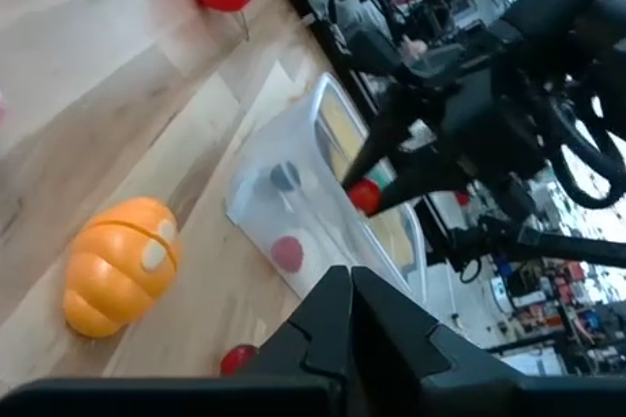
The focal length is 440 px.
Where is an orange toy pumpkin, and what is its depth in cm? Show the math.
Location: (120, 270)
Edge pixels: (70, 324), (167, 207)
Size in pixels = sqrt((167 - 70)^2 + (324 - 207)^2) = 152 px
Physical size ≈ 6.5 cm
Distance = focal length * physical size / size in pixels = 440 * 6.5 / 152 = 18.8 cm
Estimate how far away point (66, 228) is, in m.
0.195
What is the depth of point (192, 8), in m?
0.372
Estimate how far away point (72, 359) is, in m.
0.176
